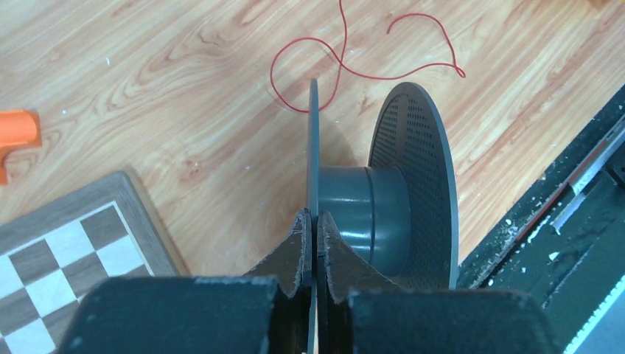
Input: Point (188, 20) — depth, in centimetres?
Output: It's roughly 33.0 cm from the lens.
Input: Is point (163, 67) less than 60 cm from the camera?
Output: Yes
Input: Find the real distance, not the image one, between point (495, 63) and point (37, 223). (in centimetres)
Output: I'd say 50.2 cm.
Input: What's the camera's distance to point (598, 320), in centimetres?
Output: About 36.8 cm from the camera.
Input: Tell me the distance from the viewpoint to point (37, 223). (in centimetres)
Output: 27.4 cm.
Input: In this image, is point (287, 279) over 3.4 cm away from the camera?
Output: Yes
